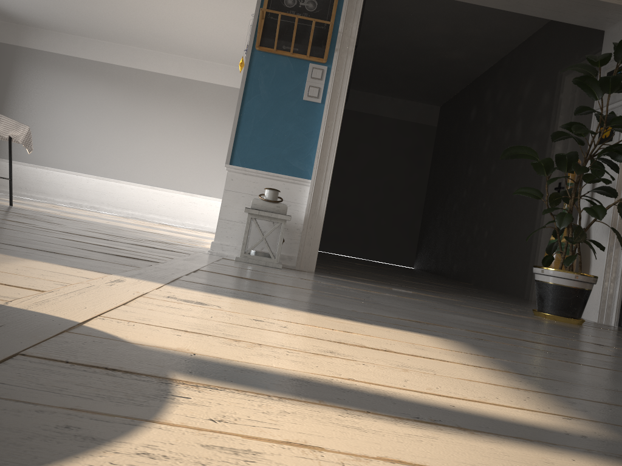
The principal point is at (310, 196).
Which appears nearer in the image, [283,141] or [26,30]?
[283,141]

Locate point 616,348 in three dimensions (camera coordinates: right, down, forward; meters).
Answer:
(1.24, 0.62, 2.19)

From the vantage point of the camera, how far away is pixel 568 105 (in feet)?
17.4

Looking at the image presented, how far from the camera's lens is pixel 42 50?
9.54m

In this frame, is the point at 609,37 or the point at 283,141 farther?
the point at 609,37

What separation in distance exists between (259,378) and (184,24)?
313 inches

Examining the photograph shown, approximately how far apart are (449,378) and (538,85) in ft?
18.0

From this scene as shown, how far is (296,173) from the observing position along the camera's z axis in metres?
3.62

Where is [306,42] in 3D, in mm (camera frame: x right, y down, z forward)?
(-31, -1054, 3670)

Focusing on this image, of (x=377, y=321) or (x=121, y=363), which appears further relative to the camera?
(x=377, y=321)

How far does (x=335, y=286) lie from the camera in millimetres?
2691

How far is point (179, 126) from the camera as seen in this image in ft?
31.4

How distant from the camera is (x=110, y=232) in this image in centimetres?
375

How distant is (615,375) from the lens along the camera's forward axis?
4.79ft

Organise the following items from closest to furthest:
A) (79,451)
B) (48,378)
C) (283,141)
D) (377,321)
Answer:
(79,451) < (48,378) < (377,321) < (283,141)

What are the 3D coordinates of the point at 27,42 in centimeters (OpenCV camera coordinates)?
(-504, -274, 953)

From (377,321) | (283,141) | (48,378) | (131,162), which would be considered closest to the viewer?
(48,378)

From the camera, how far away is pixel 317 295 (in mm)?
2134

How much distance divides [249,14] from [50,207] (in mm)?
3617

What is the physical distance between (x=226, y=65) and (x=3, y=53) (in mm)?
3917

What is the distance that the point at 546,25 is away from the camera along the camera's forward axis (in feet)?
19.4

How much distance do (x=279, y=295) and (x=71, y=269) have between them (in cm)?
67

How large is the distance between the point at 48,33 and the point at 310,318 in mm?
9892
